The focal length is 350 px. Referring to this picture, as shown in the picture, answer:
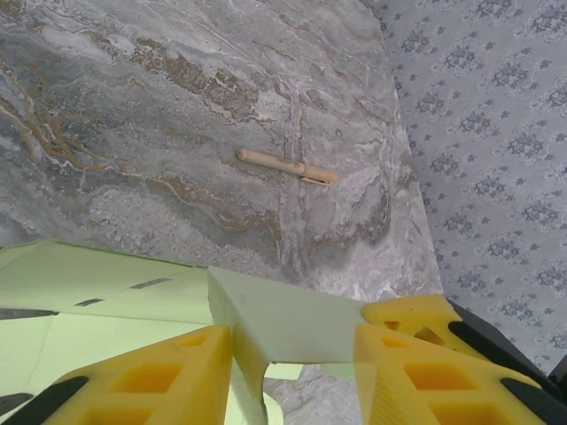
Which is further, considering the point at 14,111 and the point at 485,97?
the point at 485,97

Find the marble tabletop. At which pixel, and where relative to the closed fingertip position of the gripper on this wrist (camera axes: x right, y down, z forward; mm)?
[177,106], offset (-85, -116, 171)

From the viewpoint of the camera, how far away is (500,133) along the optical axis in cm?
58.3

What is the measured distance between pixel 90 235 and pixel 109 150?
0.06 m

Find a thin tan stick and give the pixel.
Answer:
[286,165]

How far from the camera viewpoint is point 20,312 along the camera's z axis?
0.16 meters

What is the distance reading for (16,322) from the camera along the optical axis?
16.4cm

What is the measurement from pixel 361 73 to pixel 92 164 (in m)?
0.42

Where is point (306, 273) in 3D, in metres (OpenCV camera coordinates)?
(0.019, 0.060, 0.349)

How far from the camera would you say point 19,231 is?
179 millimetres

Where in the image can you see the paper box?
(97,283)

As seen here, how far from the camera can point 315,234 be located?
369mm

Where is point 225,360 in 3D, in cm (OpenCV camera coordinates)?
(-1.5, 3.6, 8.5)

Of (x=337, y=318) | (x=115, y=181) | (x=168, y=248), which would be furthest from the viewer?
(x=168, y=248)

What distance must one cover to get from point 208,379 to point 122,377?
16 millimetres

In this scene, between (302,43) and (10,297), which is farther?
(302,43)

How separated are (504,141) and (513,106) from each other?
0.06 metres

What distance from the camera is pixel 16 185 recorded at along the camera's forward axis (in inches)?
7.13

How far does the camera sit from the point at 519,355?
12.5 centimetres

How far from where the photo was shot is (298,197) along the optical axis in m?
0.36
